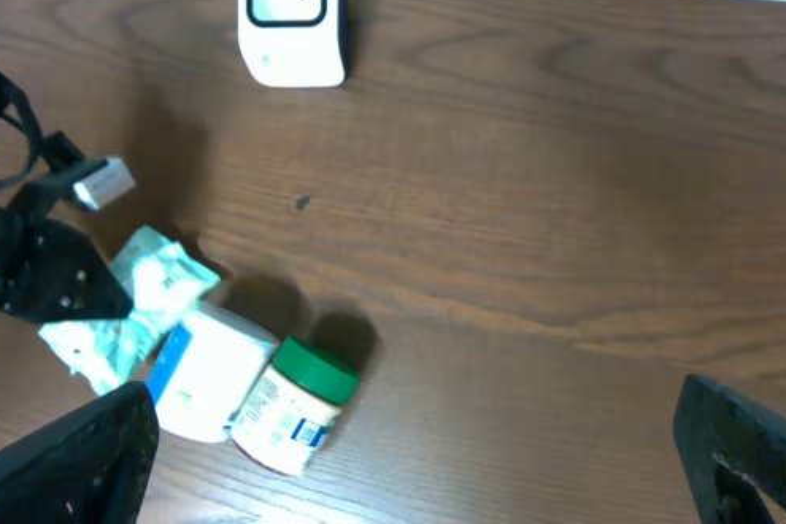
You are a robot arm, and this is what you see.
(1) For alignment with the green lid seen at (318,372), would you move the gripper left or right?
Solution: Left.
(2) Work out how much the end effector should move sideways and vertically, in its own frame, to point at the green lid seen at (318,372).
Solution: Left 6.6 cm, then down 17.5 cm.
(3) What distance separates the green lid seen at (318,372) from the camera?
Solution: 37.5 cm.
